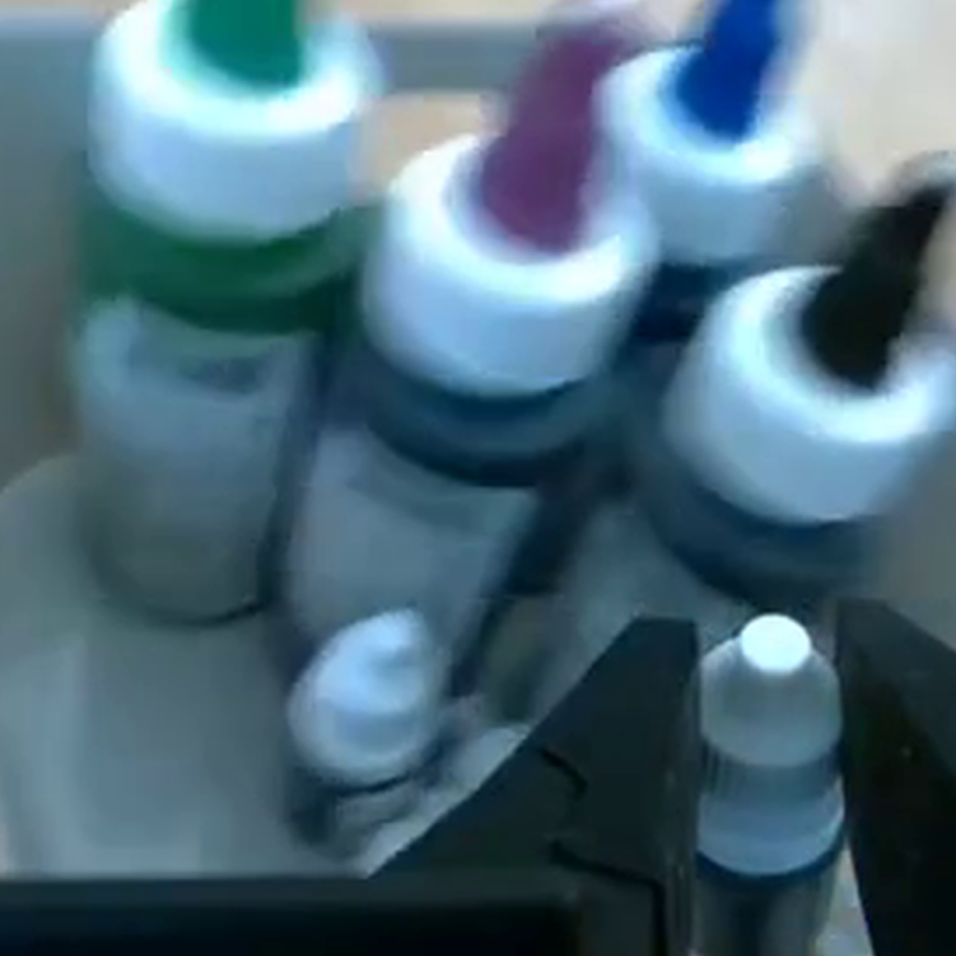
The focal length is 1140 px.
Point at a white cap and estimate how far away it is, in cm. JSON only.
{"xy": [807, 446], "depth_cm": 12.6}
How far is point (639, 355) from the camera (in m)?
0.150
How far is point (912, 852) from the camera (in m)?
0.079
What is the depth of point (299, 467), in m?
0.165
